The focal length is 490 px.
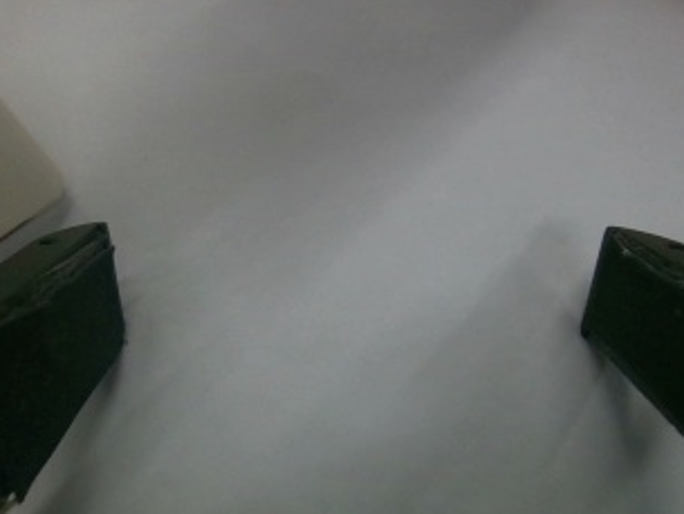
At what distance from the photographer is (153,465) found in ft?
0.279

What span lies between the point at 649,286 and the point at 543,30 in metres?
0.094

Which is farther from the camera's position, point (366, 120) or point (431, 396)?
point (366, 120)

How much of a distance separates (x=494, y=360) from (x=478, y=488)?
0.079ft

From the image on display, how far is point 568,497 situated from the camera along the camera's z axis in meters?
0.090

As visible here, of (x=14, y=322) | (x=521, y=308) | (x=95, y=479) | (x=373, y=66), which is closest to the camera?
(x=14, y=322)

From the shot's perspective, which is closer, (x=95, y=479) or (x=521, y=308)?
(x=95, y=479)

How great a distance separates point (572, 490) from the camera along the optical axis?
90mm

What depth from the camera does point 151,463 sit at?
8.5 cm

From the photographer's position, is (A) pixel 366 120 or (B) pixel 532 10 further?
(B) pixel 532 10

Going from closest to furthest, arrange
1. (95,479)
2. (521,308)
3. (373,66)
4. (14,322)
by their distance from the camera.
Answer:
(14,322)
(95,479)
(521,308)
(373,66)

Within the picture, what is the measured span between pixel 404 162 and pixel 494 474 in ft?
0.225

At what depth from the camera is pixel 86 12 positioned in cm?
12.7

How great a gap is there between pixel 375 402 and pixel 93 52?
110 mm

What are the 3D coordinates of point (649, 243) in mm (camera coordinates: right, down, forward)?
(49, -2, 79)

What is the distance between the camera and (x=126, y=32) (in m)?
0.125

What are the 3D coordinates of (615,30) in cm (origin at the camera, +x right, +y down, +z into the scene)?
(7.8, -6.4, 14.1)

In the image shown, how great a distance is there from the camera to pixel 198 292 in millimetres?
99

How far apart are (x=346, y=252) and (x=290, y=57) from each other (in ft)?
0.187

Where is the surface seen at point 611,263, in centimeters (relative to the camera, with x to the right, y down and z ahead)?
(4.5, 0.1, 8.2)

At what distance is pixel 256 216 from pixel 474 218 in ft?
0.160

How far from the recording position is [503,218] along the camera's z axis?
112 mm

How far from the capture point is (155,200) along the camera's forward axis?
0.106 m
